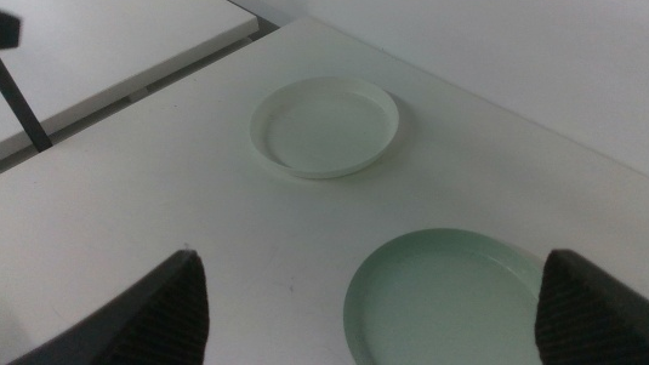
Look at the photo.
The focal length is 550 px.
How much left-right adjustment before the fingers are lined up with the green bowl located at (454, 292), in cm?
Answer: It comes to 9.5 cm to the right.
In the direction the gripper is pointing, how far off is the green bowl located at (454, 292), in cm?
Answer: 32.9 cm or so.
